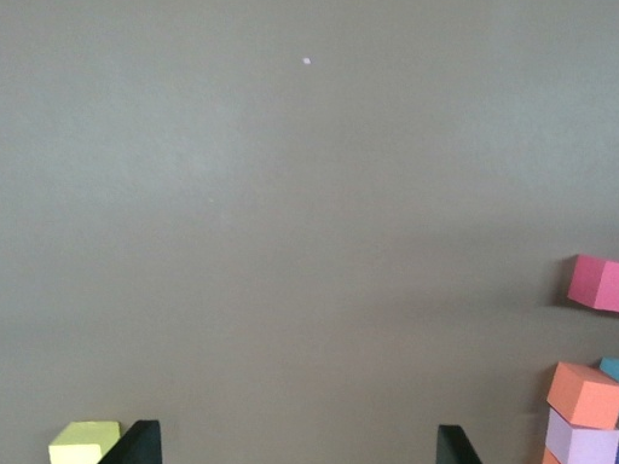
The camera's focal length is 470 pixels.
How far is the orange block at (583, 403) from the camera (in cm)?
61.9
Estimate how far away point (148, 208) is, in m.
0.582
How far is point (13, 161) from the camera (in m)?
0.567
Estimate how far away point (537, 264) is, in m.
0.611
